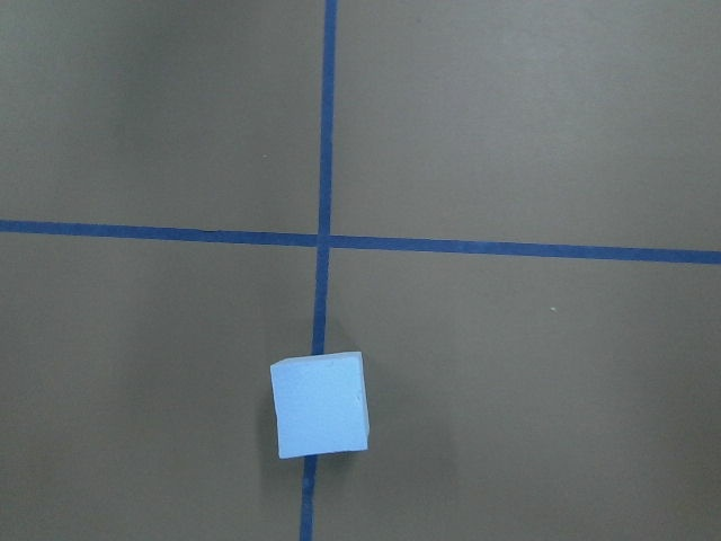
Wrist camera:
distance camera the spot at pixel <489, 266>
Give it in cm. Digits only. 40.6
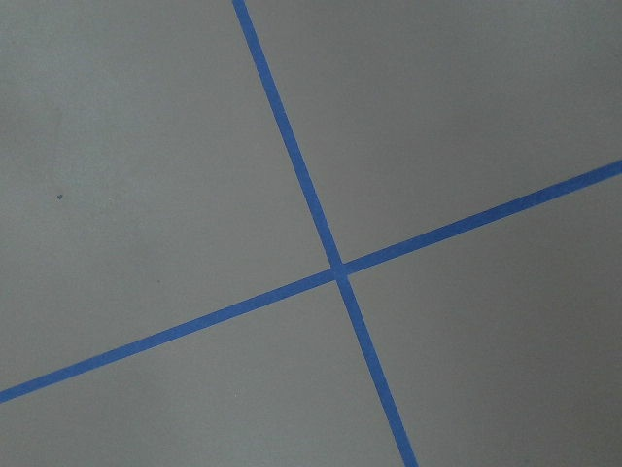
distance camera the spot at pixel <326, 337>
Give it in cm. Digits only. 37.4
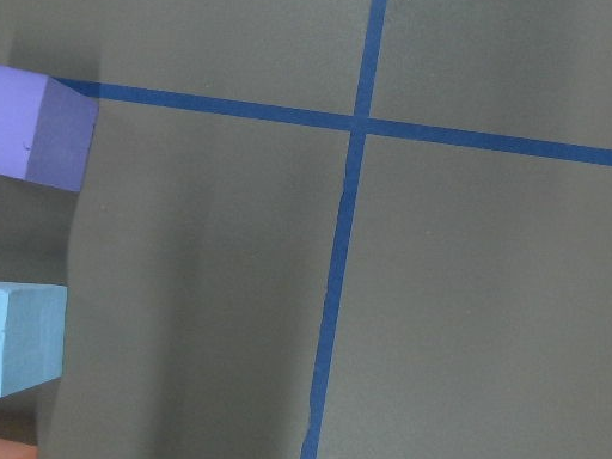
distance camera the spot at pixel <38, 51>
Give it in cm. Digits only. 38.4
